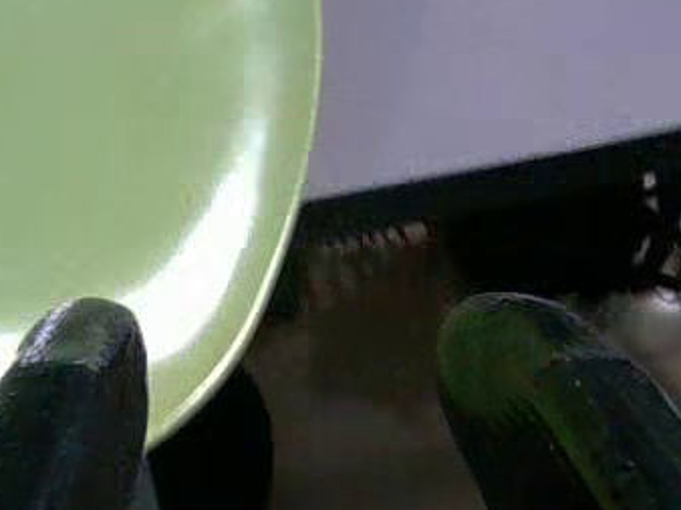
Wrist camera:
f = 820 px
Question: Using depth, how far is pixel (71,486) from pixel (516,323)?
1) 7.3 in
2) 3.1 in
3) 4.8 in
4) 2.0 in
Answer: 4) 2.0 in

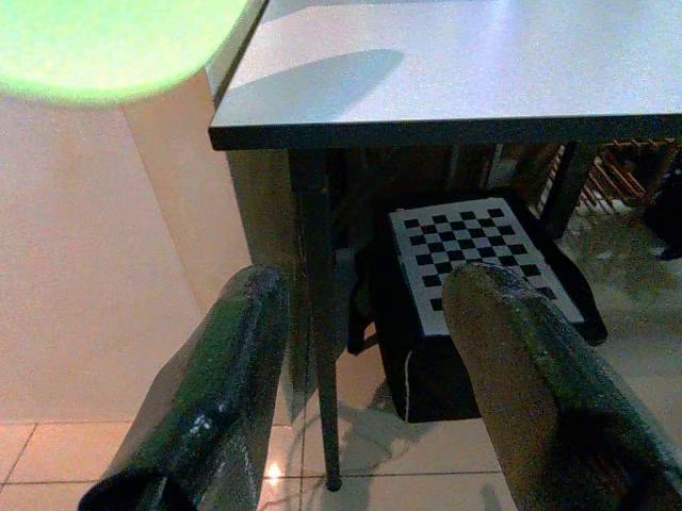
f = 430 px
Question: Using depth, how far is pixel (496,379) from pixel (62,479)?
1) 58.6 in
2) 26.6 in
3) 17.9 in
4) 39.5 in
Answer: 4) 39.5 in

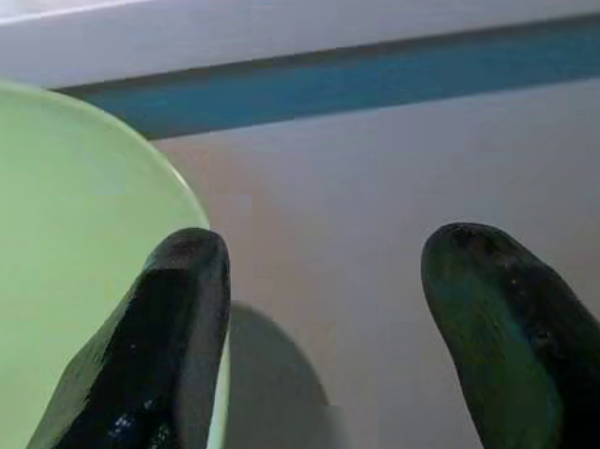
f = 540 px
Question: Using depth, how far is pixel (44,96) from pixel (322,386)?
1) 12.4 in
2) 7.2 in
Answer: 1) 12.4 in

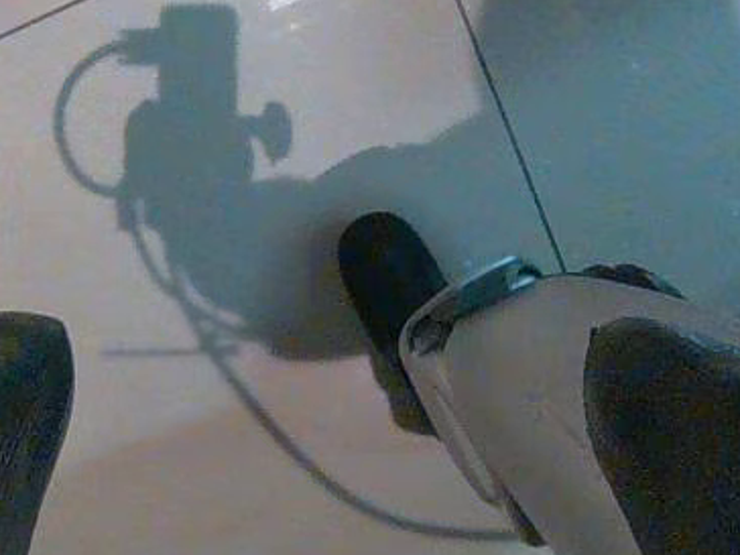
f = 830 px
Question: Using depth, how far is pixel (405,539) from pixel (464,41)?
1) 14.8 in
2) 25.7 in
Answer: 1) 14.8 in

